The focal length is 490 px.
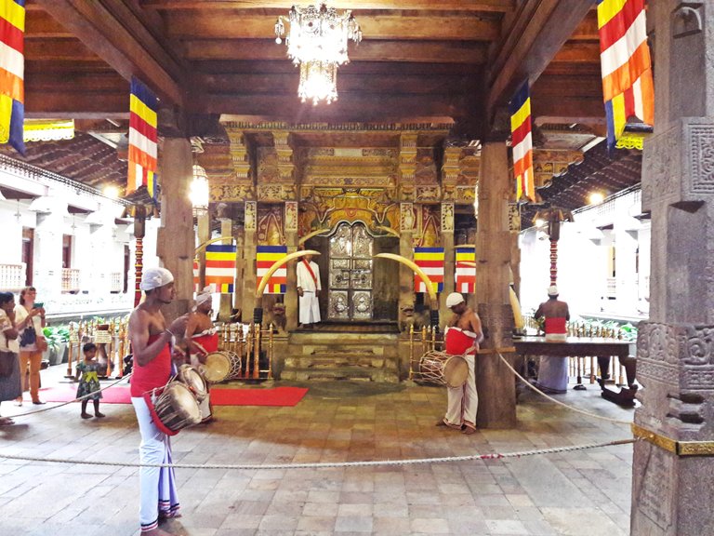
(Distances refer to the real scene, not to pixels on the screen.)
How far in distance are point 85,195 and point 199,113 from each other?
678 inches

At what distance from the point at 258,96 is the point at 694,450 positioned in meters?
7.31

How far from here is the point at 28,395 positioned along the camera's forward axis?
8.81 meters

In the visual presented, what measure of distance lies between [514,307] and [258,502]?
7512 millimetres

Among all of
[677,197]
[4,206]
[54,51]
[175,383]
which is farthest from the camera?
[4,206]

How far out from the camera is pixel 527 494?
15.4 ft

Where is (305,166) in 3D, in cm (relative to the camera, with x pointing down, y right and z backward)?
(-266, -135, -1285)

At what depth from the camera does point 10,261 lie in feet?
61.0

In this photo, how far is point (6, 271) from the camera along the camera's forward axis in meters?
17.9

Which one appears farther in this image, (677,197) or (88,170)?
(88,170)

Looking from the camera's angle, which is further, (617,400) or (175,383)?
(617,400)

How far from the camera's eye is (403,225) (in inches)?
482

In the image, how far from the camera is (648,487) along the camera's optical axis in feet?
9.55

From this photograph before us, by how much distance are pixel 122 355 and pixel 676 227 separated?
10830 mm

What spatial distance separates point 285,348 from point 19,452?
5839mm

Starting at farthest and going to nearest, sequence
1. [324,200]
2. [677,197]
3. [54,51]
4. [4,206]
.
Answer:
[4,206]
[324,200]
[54,51]
[677,197]

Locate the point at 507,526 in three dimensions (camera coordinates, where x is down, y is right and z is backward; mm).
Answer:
(2103, 1224, -4004)

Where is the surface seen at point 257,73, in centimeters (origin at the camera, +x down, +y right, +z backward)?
(-311, -158, -784)

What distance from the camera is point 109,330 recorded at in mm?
10734

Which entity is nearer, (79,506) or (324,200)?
(79,506)

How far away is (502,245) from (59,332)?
11.9m

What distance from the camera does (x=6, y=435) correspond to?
21.2 ft

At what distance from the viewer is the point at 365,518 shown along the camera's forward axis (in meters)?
4.13
